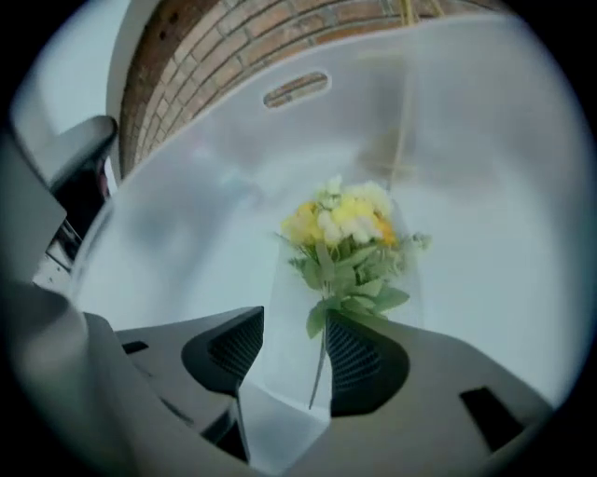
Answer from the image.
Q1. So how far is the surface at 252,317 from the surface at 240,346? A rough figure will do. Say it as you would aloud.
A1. Eighteen millimetres

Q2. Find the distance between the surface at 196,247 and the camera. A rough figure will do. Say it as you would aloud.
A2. Three hundred seventy-five millimetres

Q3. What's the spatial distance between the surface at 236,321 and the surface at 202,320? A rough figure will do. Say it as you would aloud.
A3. Eighteen millimetres

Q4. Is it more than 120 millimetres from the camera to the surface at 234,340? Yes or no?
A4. No

